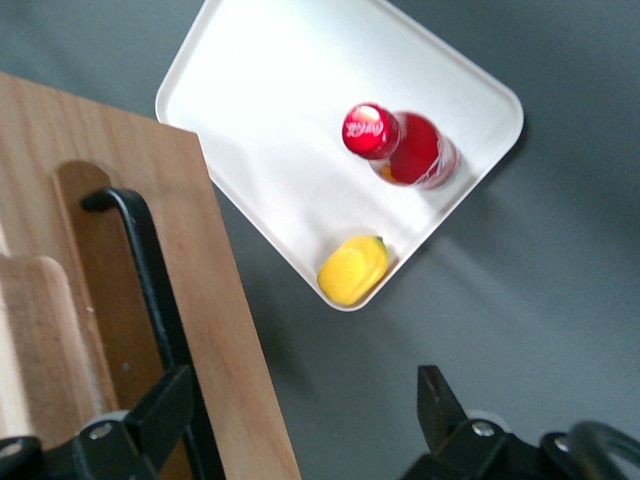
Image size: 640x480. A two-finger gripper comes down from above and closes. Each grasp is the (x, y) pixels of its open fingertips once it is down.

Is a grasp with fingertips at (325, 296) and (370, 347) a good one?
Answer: No

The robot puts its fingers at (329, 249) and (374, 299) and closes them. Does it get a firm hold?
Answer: Yes

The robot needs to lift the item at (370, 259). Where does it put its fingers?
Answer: [[336, 242], [383, 292]]

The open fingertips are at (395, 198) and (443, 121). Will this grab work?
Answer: No

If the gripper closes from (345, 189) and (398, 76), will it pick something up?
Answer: Yes

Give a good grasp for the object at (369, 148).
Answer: [[361, 176], [406, 101]]

